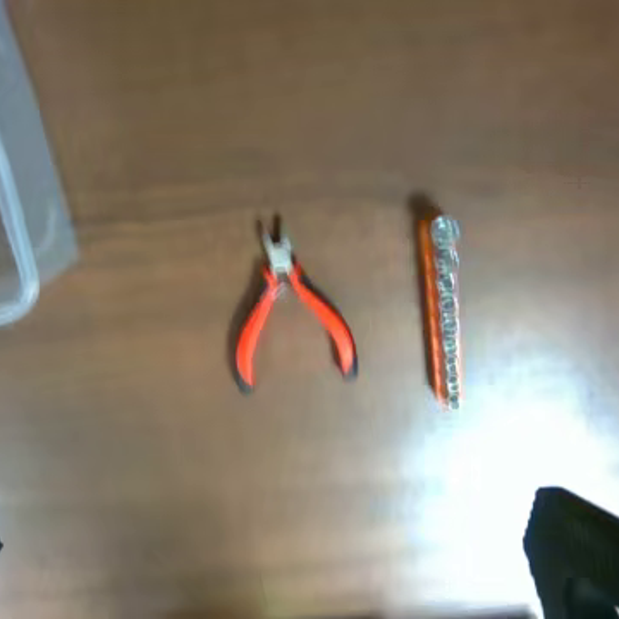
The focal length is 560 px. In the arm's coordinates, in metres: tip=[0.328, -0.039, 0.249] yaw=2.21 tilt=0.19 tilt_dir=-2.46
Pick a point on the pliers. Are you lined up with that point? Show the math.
Pliers: at (284, 274)
Where the gripper would land: (260, 264)
Error right in the image: about 0.015 m
Error up in the image: about -0.005 m
Image right, in the arm's axes = (cos(yaw), sin(yaw)) = (cos(2.21), sin(2.21)) = (-0.597, 0.803)
Image up, in the arm's axes = (-sin(yaw), cos(yaw)) = (-0.803, -0.597)
Move = error right * image right + error up * image up = 0.015 * (-0.597, 0.803) + (-0.005) * (-0.803, -0.597) = (-0.005, 0.015) m
New position = tip + move = (0.328, -0.039) + (-0.005, 0.015) = (0.323, -0.024) m
Length of the move = sqrt((-0.005)^2 + 0.015^2) = 0.016 m
Lined up (within 0.02 m)? 0.016 < 0.02, so yes
